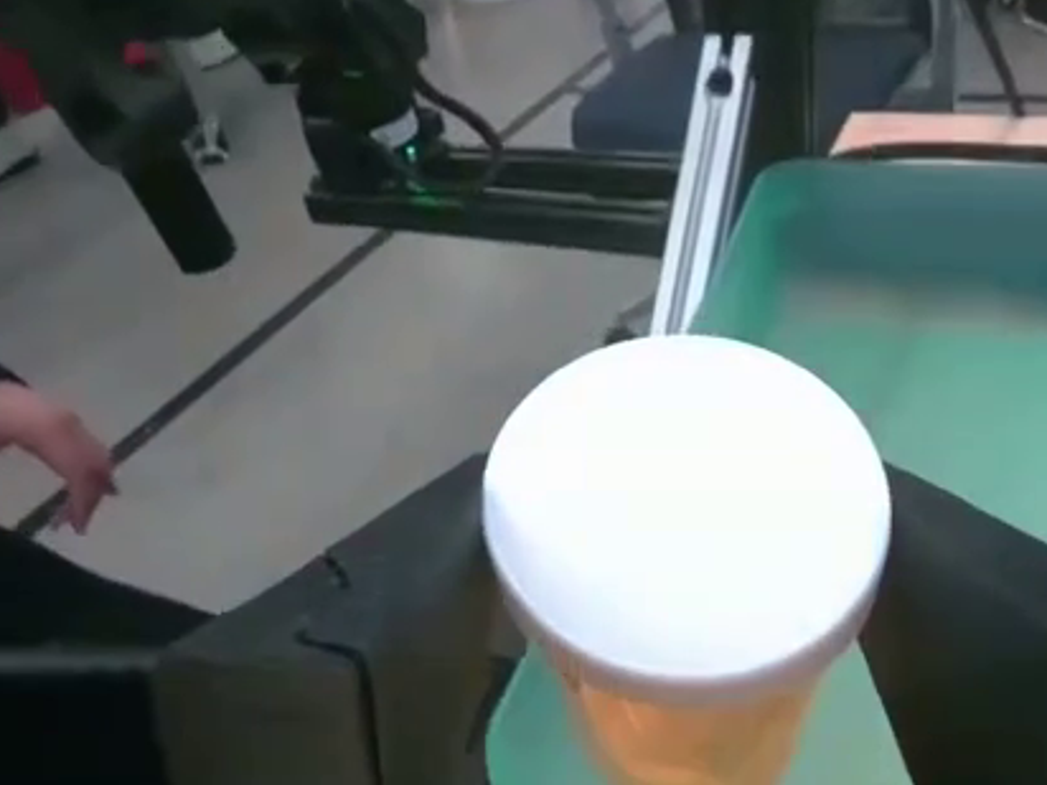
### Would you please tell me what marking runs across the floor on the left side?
A dark line runs diagonally across the pale floor.

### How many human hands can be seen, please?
Just one

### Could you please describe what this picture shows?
A dark gripper holds an orange container with a white lid near a green bin, with robotic equipment, a person's hand and a pale floor in the background.

### From the camera, how far is the white cap near (687,504), in m? Roughly is fine. Answer in JSON.
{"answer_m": 0.09}

